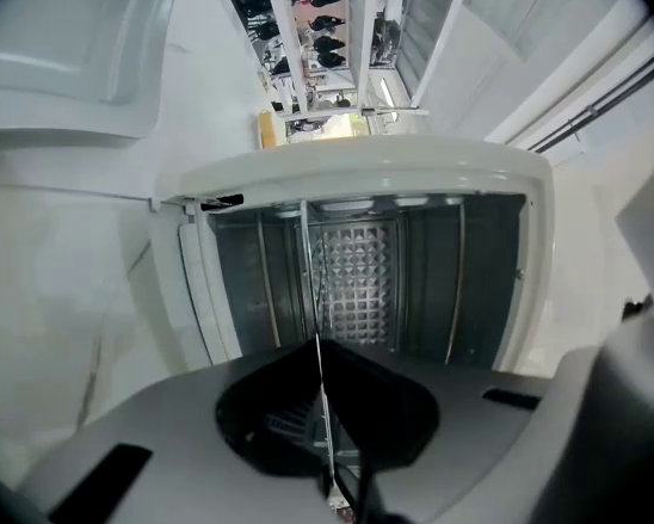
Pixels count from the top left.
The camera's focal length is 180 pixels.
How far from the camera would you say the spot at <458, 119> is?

167.4cm

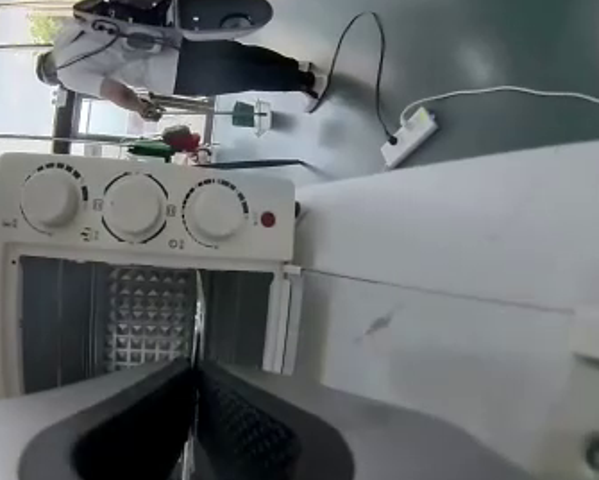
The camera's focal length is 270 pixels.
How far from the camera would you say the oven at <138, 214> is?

15.7cm

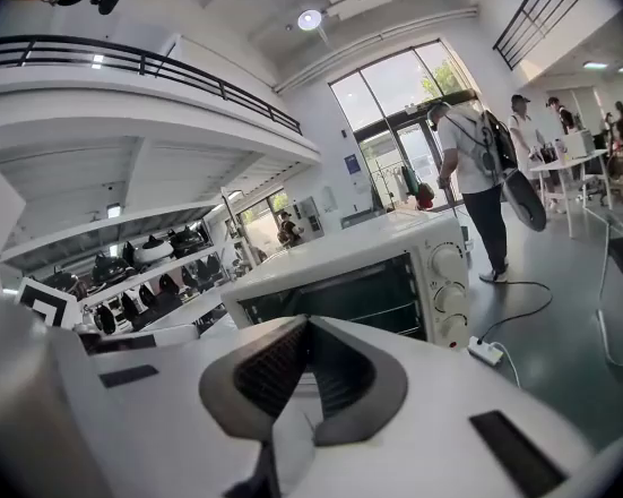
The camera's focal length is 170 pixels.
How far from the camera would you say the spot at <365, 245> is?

24.8cm

